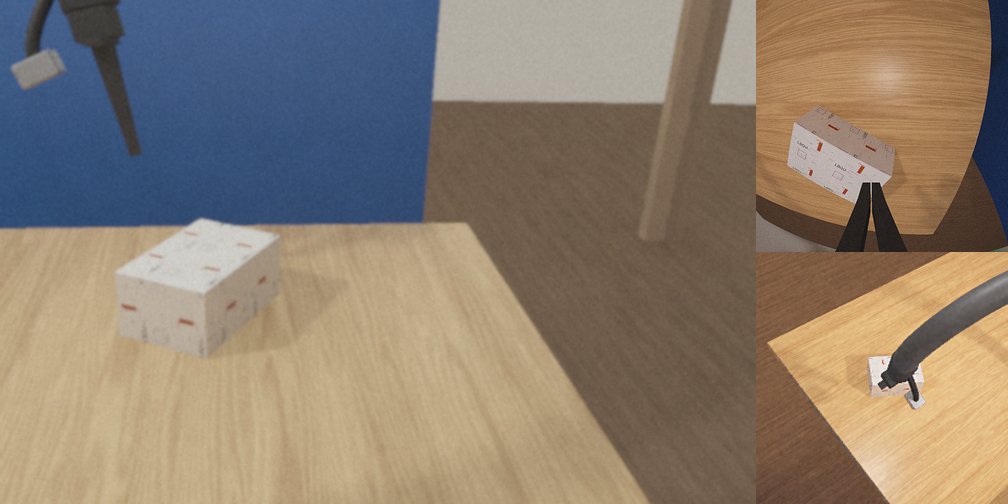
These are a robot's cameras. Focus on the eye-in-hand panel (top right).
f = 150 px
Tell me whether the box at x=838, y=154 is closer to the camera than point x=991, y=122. yes
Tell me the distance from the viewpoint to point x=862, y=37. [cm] Its depth is about 17.7 centimetres.
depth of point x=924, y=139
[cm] I'd estimate 23.2 centimetres.
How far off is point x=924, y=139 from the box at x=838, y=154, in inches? About 5.2 inches.
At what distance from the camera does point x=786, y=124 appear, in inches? 10.1 inches.
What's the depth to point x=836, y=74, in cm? Somewhere near 20.3 centimetres.
